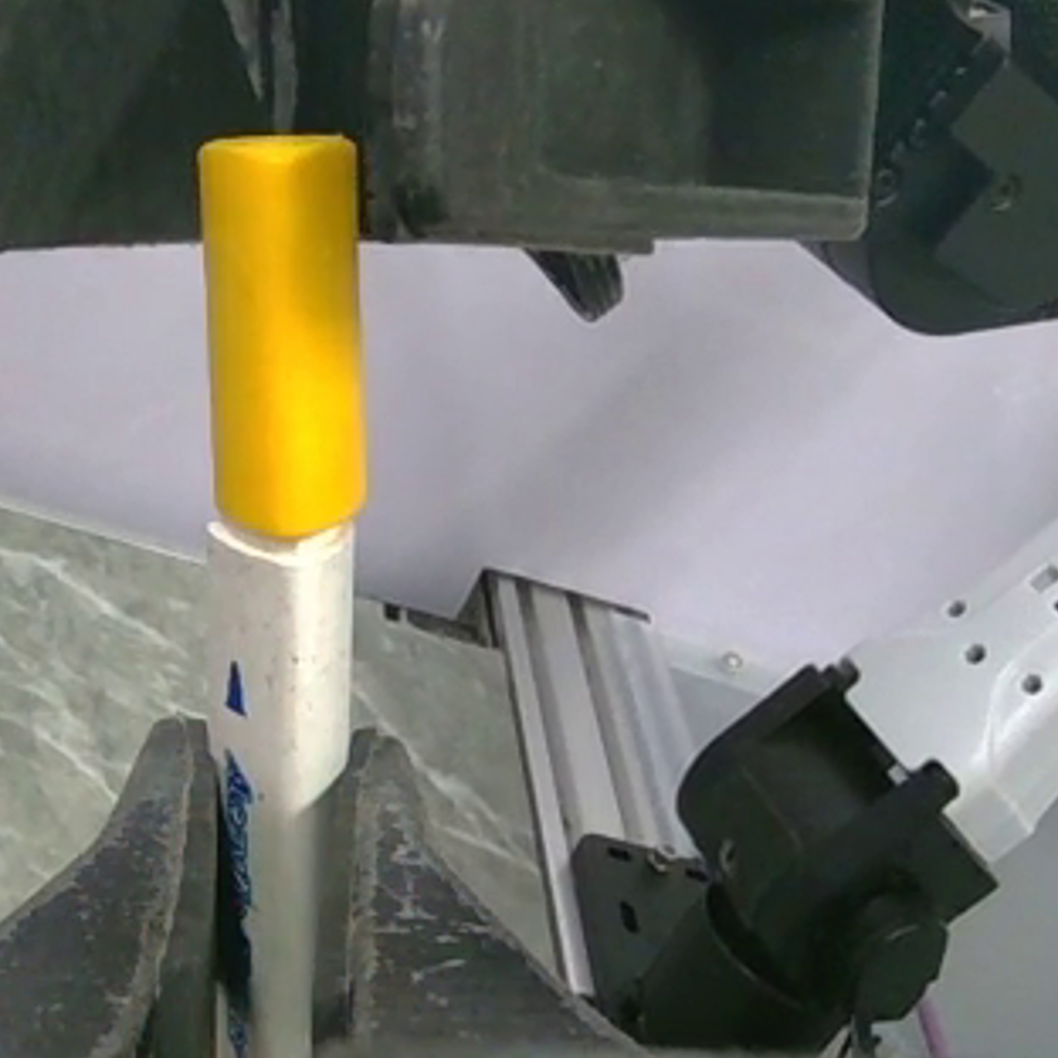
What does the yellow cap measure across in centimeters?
That'd be about 1.1 cm.
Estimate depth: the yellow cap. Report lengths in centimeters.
It's roughly 10.8 cm from the lens.
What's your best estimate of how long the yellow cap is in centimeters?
About 3.0 cm, I think.
